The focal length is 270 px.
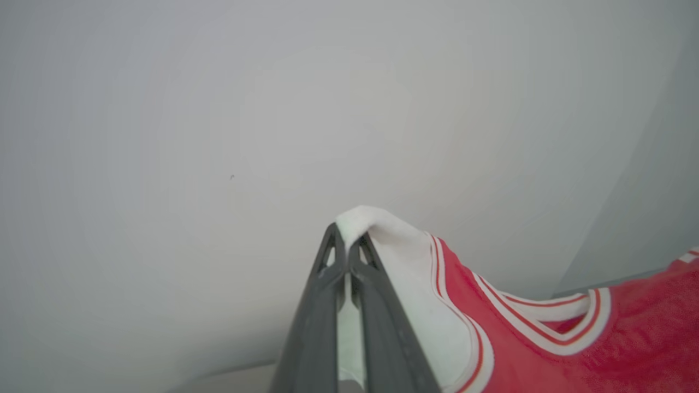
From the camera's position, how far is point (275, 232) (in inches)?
18.37

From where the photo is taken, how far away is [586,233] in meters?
0.63

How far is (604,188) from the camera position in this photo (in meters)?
0.56

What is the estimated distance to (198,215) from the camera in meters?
0.43

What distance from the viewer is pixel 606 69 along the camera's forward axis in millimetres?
423

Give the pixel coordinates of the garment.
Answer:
(546,349)

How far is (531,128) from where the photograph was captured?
0.46 m

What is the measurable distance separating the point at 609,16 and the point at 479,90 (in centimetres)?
24.0

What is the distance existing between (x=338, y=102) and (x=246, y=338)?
1.744 ft

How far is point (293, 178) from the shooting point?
0.42 meters

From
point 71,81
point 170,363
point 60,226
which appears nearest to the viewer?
point 71,81

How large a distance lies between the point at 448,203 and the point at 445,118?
0.16 meters

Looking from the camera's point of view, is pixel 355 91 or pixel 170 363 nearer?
pixel 355 91

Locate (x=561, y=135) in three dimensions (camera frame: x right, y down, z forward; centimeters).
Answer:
(38.7, -13.5, 47.4)

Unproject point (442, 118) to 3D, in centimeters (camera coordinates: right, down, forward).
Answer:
(14.6, -14.4, 41.9)

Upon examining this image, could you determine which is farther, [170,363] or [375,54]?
[170,363]

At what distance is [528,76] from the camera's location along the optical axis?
0.41 metres

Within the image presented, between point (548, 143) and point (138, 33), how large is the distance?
642mm
